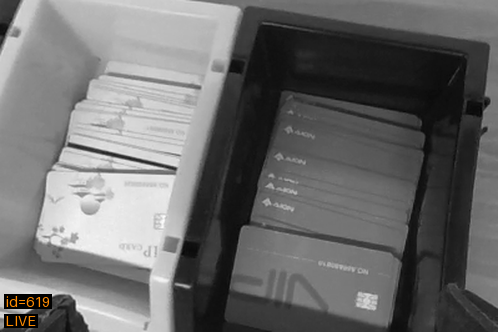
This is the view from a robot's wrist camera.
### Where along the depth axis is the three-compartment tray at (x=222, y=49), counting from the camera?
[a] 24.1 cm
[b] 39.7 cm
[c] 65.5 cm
[a] 24.1 cm

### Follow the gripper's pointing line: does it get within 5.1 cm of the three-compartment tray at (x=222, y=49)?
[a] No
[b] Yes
[b] Yes

